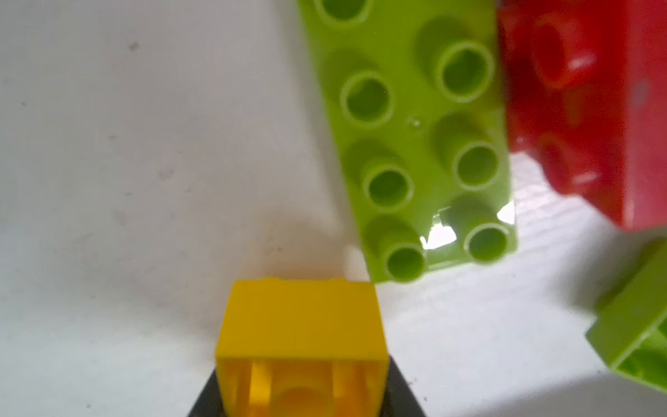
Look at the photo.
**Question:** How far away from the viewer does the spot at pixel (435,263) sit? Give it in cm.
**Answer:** 8.2

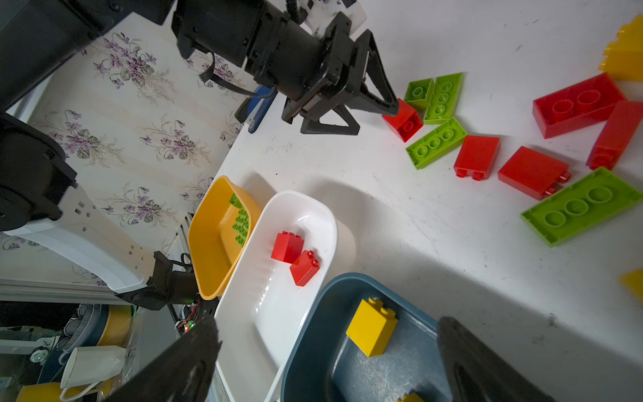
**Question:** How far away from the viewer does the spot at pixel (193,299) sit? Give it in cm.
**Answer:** 48.8

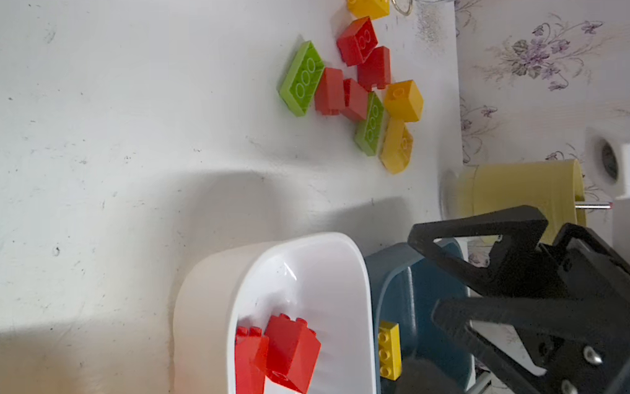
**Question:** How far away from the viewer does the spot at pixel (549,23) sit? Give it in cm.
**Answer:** 84.8

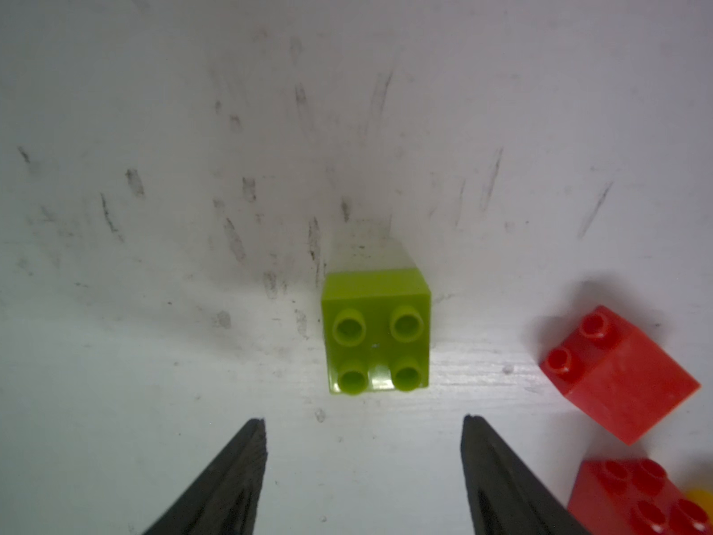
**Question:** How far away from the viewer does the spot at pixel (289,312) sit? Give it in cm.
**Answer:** 10.8

